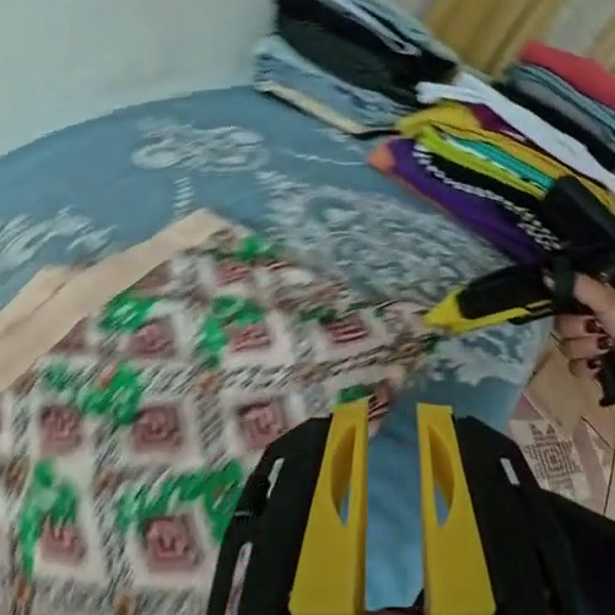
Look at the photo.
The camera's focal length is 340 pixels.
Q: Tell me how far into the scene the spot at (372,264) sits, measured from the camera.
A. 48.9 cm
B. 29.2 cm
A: A. 48.9 cm
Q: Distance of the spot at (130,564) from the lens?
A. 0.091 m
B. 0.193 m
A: B. 0.193 m
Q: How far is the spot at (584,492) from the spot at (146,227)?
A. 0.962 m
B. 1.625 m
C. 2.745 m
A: B. 1.625 m
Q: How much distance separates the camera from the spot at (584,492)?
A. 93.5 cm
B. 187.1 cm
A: A. 93.5 cm
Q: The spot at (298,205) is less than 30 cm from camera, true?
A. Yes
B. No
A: B. No
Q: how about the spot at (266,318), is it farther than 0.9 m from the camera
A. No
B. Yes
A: A. No
